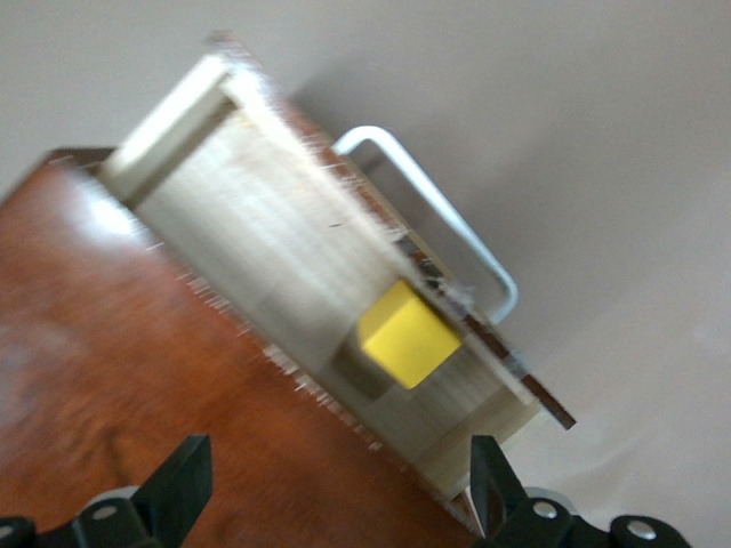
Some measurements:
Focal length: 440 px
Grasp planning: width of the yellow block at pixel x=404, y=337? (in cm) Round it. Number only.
6
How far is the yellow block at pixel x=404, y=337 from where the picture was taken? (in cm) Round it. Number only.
27
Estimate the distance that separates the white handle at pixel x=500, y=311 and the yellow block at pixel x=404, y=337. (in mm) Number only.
243
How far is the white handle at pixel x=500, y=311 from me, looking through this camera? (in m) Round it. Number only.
0.48
